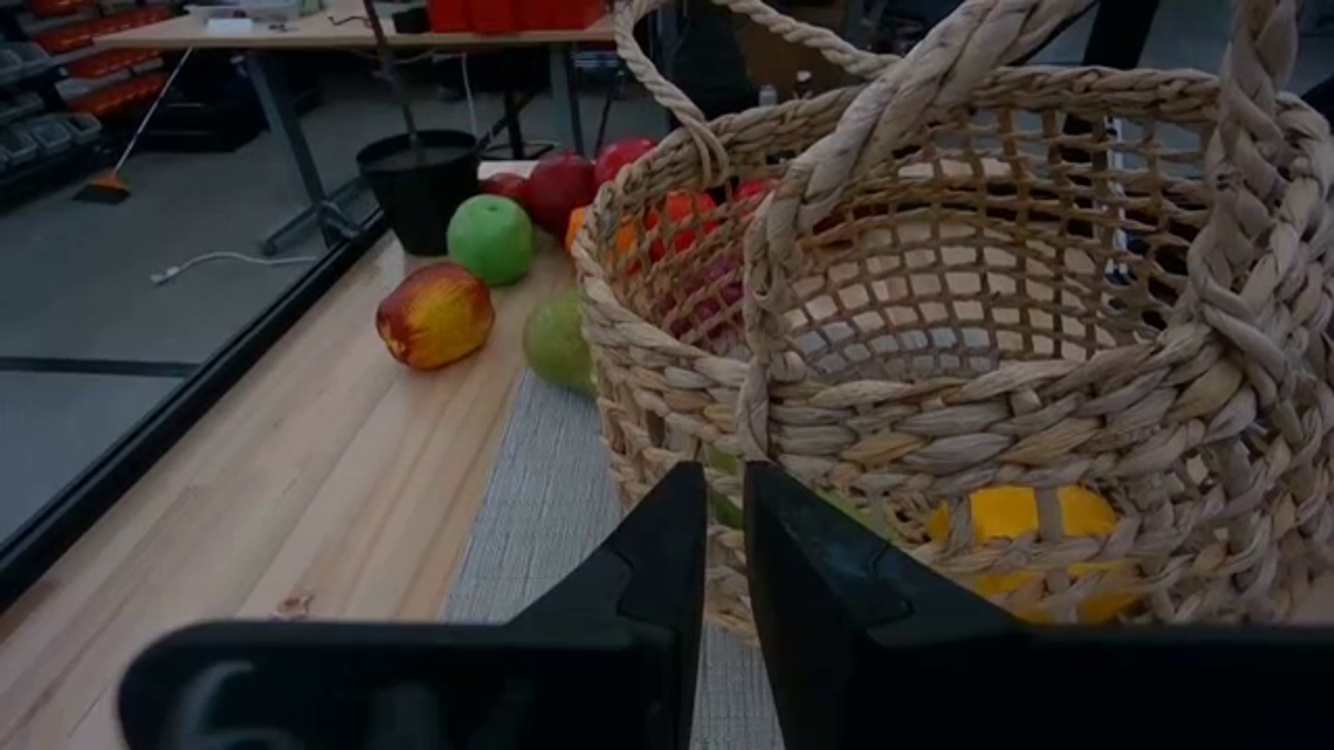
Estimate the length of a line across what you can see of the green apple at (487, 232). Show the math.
Real span ≈ 8.0 cm
Edges: (457, 211), (530, 263)
Apparent span = √((530 − 457)² + (263 − 211)²) = 90 px
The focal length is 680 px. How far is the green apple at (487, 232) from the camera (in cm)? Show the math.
Depth = focal length × real span ÷ apparent span = 680 × 8.0 ÷ 90 = 60.4 cm
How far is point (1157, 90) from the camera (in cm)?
28.5
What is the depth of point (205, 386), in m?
0.508
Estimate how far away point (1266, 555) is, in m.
0.186
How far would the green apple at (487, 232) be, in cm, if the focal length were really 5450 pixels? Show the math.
Depth = focal length × real span ÷ apparent span = 5450 × 8.0 ÷ 90 = 484.4 cm
